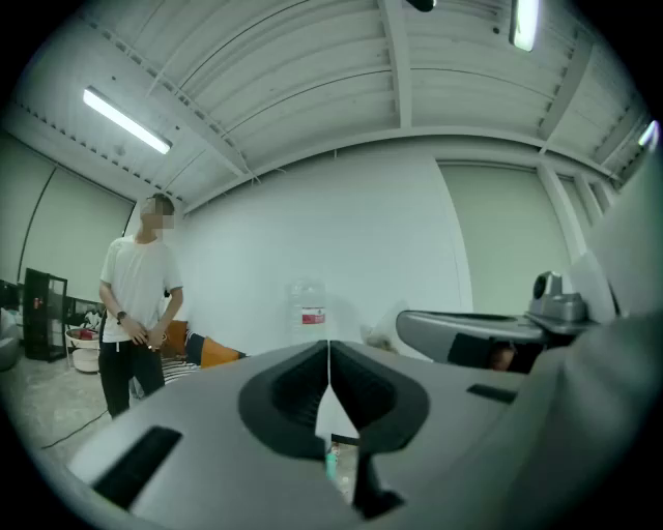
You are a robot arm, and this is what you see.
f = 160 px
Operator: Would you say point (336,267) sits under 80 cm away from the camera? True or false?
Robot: false
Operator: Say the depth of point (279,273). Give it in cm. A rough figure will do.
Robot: The depth is 137 cm.
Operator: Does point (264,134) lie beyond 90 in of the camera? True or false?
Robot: false
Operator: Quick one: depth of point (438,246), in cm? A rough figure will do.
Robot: The depth is 100 cm.
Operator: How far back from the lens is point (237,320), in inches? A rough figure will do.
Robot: Its depth is about 56 in.
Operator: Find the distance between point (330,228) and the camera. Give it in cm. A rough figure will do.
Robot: 131 cm.
